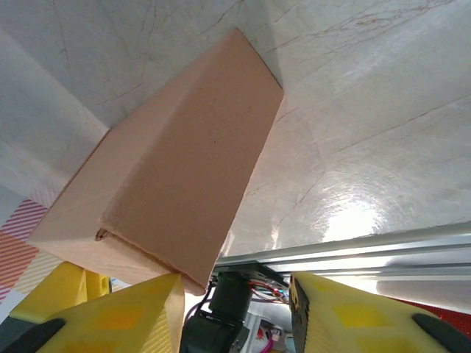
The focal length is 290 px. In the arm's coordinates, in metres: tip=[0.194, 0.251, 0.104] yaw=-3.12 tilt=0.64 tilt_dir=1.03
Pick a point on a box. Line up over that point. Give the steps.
Box: at (146, 211)
Where the gripper would land: (306, 95)
Gap right in the picture ≈ -0.032 m
Gap up in the picture ≈ 0.020 m (measured parallel to the ground, though from here the point appears below the landing spot)
Picture right, in the arm's axes = (cos(yaw), sin(yaw)) = (cos(-3.12), sin(-3.12)) = (-1.000, -0.022)
Picture up, in the arm's axes = (-sin(yaw), cos(yaw)) = (0.022, -1.000)
Move = gap right × picture right + gap up × picture up = -0.032 × (-1.000, -0.022) + 0.020 × (0.022, -1.000) = (0.032, -0.019) m
Goal = tip + move = (0.194, 0.251) + (0.032, -0.019) = (0.226, 0.232) m
Distance to move = √(0.032² + (-0.019)²) = 0.037 m
Already lined up (within 0.02 m)? 0.037 ≥ 0.02, so no
